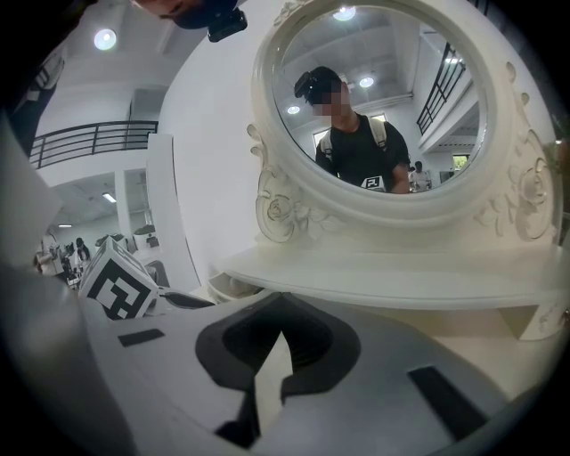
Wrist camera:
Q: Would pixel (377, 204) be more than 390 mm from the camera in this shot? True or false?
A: False.
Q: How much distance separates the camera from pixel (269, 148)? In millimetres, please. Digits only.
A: 277
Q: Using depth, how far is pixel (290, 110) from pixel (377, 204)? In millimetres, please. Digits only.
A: 259
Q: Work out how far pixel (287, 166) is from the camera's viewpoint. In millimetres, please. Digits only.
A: 257
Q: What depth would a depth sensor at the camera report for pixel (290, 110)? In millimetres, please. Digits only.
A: 239
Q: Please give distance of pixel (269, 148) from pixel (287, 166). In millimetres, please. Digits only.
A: 70
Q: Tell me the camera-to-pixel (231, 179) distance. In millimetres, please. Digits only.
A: 410
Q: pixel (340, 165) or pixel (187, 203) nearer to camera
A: pixel (340, 165)
